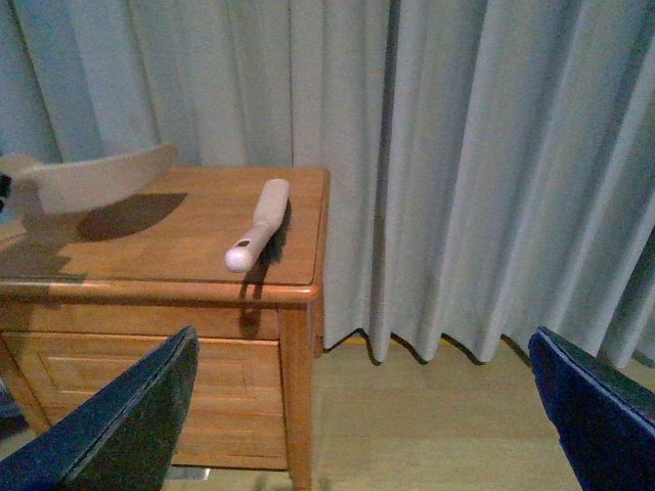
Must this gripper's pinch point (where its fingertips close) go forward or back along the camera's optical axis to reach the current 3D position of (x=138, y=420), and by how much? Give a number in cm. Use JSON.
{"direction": "back", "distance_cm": 2.6}

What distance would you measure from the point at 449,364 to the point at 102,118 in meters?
0.945

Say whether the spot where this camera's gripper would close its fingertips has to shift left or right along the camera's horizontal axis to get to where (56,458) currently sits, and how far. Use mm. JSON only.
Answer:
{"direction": "left", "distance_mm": 49}

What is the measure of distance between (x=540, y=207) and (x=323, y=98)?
493 millimetres

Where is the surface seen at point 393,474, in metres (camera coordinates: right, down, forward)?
(0.129, 0.435, 0.784)

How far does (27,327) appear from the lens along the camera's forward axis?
53.7cm

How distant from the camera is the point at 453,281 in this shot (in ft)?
3.156

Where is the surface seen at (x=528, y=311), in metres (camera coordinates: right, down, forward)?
(0.506, 0.155, 1.017)

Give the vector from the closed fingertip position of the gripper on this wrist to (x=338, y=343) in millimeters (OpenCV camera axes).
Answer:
(23, 231, 1006)

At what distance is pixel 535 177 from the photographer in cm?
77.3

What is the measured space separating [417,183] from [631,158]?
0.403 metres

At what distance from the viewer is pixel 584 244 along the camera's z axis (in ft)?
2.768

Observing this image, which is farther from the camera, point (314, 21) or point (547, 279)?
point (547, 279)

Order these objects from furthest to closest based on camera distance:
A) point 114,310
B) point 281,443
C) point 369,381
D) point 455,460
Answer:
point 369,381 > point 455,460 > point 281,443 > point 114,310

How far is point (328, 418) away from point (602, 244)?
0.714 m

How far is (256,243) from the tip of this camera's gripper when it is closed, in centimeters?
30.6

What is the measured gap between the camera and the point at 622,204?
824 mm

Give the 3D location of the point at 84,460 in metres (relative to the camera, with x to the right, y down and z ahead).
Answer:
(-0.037, 0.032, 0.062)

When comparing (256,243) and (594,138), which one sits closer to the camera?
(256,243)

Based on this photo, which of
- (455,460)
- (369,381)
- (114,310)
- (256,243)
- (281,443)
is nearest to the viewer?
(256,243)

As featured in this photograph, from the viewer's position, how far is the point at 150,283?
482 mm

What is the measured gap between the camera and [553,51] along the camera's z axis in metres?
0.679

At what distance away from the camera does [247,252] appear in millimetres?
374

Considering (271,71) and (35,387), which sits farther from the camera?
(271,71)

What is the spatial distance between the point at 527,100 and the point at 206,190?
0.599 metres

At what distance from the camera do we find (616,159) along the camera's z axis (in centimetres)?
74.0

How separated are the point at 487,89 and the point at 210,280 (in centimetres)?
55.1
